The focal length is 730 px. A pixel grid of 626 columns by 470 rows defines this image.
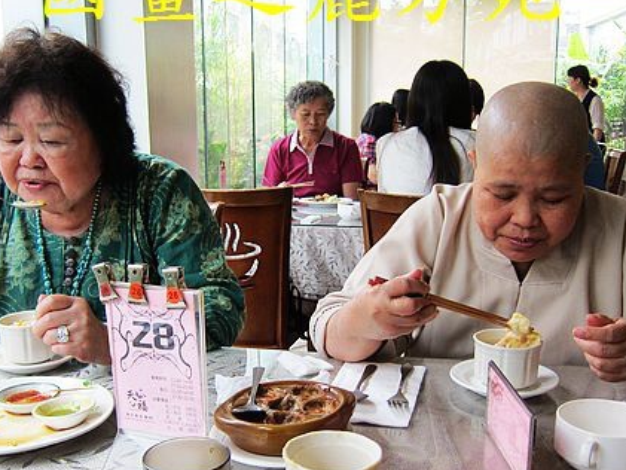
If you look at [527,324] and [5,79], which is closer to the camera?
[527,324]

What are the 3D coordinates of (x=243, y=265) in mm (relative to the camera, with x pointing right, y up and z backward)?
(-302, -132, -3124)

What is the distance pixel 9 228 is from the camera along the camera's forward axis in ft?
5.30

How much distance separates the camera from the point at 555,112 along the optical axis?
132 cm

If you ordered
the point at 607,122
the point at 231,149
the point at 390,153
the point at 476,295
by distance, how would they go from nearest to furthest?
the point at 476,295
the point at 390,153
the point at 231,149
the point at 607,122

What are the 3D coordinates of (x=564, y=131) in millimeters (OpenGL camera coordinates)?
(446, 183, -1309)

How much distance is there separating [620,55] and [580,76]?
5.13ft

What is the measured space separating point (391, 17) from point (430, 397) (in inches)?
381

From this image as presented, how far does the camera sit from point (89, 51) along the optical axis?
5.31 ft

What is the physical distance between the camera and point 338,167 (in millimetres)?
4925

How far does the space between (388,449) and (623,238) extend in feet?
2.41

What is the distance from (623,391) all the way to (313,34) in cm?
840

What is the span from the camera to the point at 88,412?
3.52 feet

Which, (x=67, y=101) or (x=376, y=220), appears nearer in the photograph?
(x=67, y=101)

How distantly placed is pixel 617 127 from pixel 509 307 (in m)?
9.15

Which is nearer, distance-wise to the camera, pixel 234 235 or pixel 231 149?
pixel 234 235

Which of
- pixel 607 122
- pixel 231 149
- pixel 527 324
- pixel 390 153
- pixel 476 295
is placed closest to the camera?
pixel 527 324

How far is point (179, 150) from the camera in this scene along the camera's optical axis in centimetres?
347

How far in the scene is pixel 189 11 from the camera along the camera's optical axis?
11.4 ft

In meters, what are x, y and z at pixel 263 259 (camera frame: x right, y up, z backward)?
(-0.21, -0.11, -3.14)

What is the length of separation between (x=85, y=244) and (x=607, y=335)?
42.7 inches

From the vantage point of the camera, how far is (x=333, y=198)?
14.1ft

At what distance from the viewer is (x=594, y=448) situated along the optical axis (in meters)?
0.89
